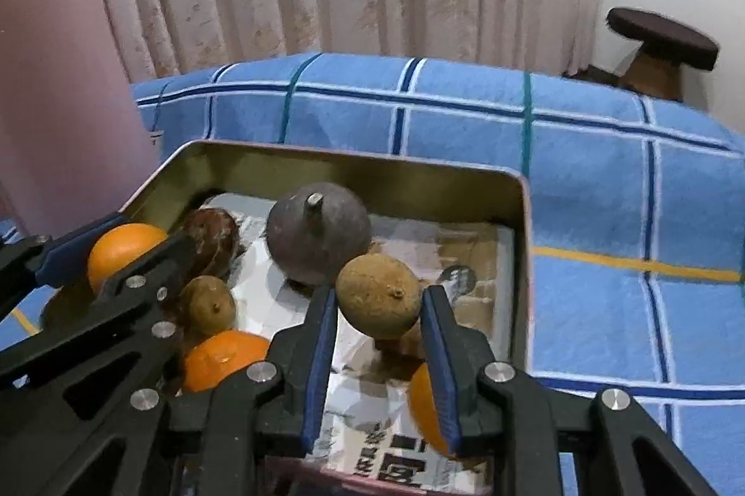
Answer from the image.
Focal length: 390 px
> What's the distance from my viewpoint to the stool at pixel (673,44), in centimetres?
125.5 cm
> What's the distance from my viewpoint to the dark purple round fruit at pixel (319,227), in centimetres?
16.4 cm
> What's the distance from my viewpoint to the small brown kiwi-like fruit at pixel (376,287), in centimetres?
11.0 cm
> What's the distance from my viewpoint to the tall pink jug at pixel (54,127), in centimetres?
17.9 cm
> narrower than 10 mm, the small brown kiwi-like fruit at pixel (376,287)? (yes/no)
no
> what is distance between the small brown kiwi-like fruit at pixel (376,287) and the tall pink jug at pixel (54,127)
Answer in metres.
0.222 m
